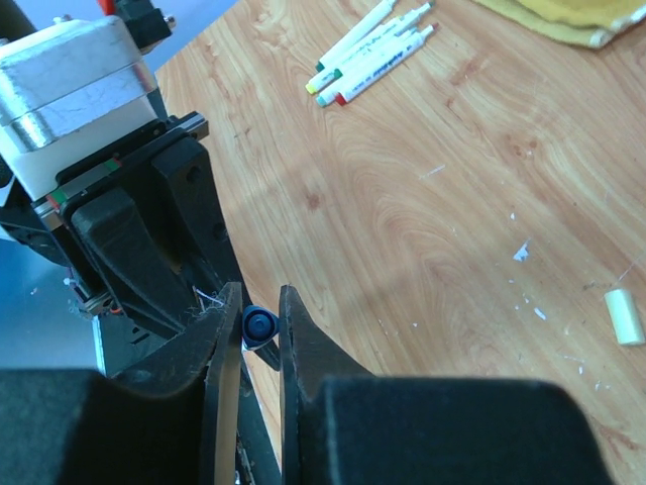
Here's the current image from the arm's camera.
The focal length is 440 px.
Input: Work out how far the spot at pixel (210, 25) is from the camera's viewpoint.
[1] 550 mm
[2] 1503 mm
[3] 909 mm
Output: [1]
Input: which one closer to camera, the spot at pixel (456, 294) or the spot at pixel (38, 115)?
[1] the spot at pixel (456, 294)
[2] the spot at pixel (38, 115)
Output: [2]
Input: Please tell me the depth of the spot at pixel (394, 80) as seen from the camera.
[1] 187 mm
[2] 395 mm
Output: [2]
